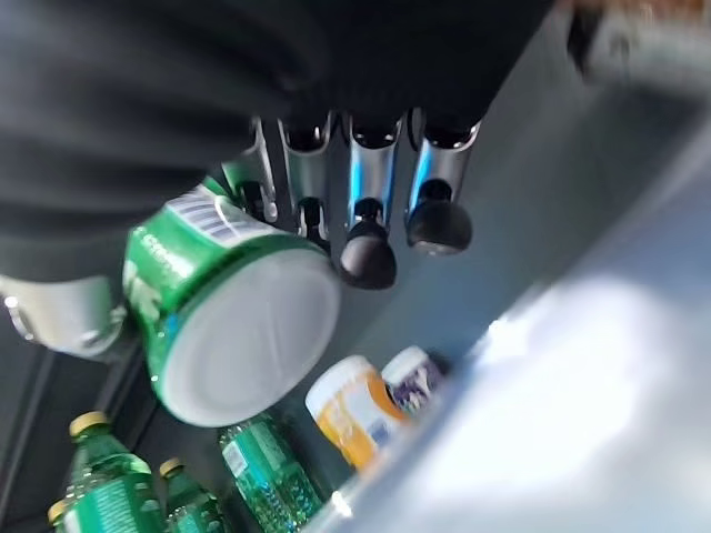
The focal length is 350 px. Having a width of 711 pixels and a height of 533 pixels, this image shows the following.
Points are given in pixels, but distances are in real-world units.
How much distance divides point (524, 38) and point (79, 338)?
0.118m

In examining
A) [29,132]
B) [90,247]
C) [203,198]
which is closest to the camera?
[29,132]

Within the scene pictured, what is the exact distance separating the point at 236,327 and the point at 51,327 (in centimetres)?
4.1

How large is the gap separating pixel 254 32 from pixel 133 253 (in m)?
0.067

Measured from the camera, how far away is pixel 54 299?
0.077 metres

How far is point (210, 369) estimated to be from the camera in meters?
0.093

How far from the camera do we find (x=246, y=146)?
0.227 ft

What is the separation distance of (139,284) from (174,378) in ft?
0.086

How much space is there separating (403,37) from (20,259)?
0.272 feet

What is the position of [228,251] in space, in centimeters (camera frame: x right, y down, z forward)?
(-2.7, -0.8, 8.4)

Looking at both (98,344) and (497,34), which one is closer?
(497,34)

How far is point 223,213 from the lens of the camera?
0.097m

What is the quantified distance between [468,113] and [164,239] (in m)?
0.082

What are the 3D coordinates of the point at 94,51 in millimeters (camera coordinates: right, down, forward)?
(-31, -29, 44)

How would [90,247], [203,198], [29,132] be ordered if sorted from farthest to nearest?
[203,198] > [90,247] > [29,132]

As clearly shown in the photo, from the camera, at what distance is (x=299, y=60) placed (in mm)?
59

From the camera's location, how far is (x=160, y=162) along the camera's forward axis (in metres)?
0.060

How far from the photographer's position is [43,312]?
0.079 m

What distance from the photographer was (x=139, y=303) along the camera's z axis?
92mm

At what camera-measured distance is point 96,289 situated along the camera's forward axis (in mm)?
82

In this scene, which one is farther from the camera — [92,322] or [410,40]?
[92,322]

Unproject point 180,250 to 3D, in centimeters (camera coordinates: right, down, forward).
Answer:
(-4.0, -0.8, 8.8)

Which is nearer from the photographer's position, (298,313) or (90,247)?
(90,247)
